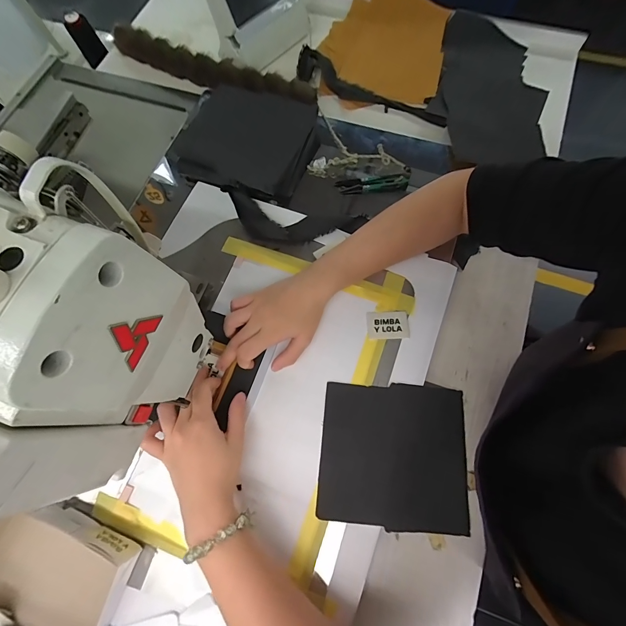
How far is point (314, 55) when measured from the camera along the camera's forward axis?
1.743ft

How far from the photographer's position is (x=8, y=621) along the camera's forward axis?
0.321 meters

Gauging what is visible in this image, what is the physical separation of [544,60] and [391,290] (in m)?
0.560

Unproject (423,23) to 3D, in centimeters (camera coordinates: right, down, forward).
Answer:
(19.5, -51.0, 56.4)

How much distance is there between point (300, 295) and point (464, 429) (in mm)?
247

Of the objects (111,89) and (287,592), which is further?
(111,89)

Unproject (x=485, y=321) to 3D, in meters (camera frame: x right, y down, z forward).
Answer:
(0.224, 0.011, 0.415)

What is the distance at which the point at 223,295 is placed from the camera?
16.43 inches

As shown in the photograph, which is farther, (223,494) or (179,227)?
(179,227)

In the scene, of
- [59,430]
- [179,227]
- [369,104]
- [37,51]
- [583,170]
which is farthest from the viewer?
[37,51]

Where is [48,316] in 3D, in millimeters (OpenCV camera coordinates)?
(-119, 2, 144)

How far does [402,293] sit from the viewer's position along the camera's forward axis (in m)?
0.410

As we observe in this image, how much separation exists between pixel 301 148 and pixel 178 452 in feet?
1.432

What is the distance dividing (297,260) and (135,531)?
359 mm

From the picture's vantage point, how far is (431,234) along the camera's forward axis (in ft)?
1.277

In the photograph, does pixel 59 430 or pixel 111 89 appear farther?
pixel 111 89

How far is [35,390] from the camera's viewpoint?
0.490 ft

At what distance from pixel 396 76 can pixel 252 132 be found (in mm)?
423

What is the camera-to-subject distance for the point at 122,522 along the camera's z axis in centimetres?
34.5

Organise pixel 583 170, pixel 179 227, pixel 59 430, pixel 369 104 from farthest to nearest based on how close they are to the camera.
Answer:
1. pixel 369 104
2. pixel 179 227
3. pixel 583 170
4. pixel 59 430

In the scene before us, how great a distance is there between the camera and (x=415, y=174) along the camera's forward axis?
45.7 cm

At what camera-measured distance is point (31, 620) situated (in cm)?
32.4

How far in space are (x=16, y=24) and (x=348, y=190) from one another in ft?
2.578
